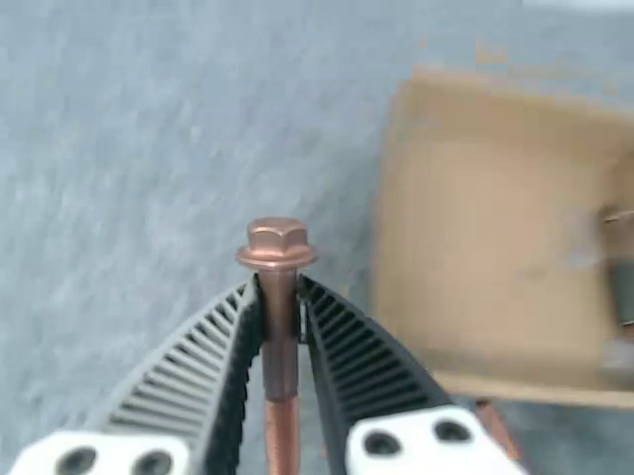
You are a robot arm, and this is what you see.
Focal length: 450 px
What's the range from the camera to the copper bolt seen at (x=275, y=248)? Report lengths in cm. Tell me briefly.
I'd say 11.7 centimetres.
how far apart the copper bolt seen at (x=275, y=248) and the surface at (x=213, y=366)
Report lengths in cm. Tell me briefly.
My estimate is 3.5 centimetres.
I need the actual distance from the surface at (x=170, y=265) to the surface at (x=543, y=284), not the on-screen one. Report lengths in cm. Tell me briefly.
It comes to 18.7 centimetres.
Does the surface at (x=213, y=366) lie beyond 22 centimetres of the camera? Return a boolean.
False
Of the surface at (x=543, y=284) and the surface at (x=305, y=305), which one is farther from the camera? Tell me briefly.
It would be the surface at (x=543, y=284).
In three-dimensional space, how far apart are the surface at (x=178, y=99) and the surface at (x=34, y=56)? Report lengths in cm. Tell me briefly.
I'd say 7.5 centimetres.
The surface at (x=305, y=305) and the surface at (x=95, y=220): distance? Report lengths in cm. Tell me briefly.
That's roughly 14.5 centimetres.
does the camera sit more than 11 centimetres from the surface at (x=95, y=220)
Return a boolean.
True
